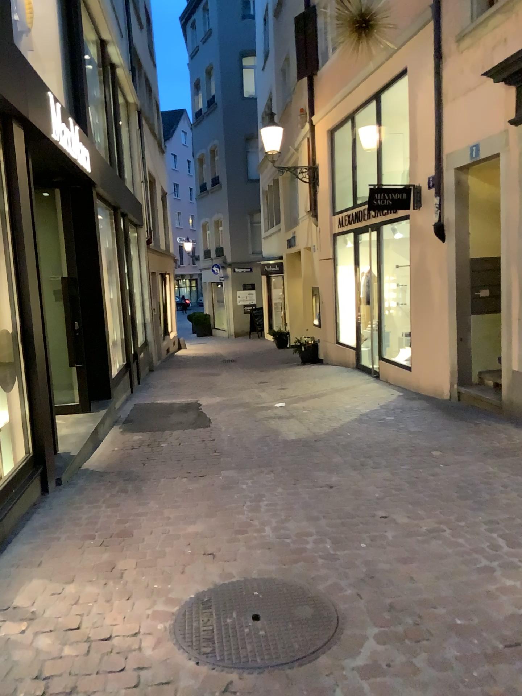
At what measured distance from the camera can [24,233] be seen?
13.1 feet

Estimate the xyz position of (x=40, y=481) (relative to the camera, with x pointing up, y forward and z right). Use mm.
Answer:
(-989, 4035, -1539)

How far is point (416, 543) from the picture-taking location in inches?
121

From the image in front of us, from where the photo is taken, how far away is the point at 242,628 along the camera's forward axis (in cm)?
233

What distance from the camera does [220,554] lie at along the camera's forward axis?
9.90ft

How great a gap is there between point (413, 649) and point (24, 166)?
3726 mm

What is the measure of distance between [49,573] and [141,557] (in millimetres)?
455

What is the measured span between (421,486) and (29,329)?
2942mm

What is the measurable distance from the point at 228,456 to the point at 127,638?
2.70 meters

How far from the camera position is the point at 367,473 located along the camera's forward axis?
4.35 metres

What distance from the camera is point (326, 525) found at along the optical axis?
3373 millimetres

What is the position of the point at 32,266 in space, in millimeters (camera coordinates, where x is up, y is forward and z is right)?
(527, 4098, -1621)

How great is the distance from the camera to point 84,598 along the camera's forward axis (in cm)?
261

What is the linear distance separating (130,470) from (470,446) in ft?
9.35

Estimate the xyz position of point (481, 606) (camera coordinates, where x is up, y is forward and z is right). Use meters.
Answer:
(-1.13, 2.44, 0.94)

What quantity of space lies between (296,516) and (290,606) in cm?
106

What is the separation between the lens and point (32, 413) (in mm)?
4082

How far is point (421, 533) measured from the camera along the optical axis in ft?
10.5
